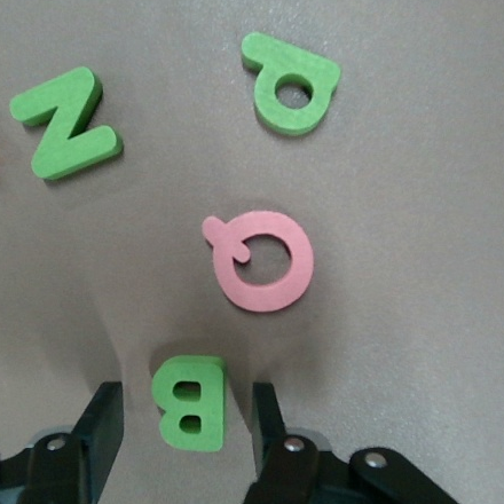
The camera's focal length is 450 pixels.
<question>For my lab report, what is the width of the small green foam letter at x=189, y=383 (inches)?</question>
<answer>Approximately 0.9 in.</answer>
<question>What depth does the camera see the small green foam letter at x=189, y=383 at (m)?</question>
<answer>0.156 m, roughly.</answer>
